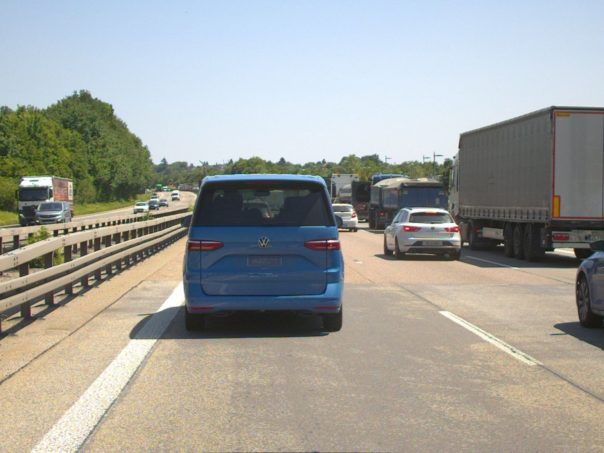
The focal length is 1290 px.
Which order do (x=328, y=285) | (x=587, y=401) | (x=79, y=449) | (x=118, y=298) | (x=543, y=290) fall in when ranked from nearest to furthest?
1. (x=79, y=449)
2. (x=587, y=401)
3. (x=328, y=285)
4. (x=118, y=298)
5. (x=543, y=290)

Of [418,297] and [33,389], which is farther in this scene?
[418,297]

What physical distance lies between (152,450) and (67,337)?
7212 mm

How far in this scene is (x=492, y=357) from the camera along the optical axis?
12.9 meters

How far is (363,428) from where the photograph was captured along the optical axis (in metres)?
8.80

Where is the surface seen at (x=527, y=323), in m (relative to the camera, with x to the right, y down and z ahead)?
(2.86, 1.22, 16.45)

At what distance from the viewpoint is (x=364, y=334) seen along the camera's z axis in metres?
15.0

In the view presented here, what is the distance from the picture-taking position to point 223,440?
326 inches

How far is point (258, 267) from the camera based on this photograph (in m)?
14.5

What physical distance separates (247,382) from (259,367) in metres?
1.10

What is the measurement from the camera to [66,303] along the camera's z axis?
19.2 m

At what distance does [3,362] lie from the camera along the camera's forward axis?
1268 cm

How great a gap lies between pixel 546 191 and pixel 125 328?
19.6 metres

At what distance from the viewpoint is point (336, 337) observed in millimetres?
14656

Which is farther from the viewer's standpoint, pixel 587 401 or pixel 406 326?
pixel 406 326

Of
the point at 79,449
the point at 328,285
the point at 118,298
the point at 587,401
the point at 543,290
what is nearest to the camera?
the point at 79,449

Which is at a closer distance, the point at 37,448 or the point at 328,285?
the point at 37,448

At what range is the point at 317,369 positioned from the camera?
1190cm

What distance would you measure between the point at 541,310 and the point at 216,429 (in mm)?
10281

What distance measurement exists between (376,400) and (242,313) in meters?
4.45

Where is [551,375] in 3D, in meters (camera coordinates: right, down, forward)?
(2.22, 1.31, 11.53)

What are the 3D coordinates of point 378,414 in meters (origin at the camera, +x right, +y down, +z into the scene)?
(0.55, 1.34, 9.31)

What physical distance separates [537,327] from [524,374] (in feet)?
14.5
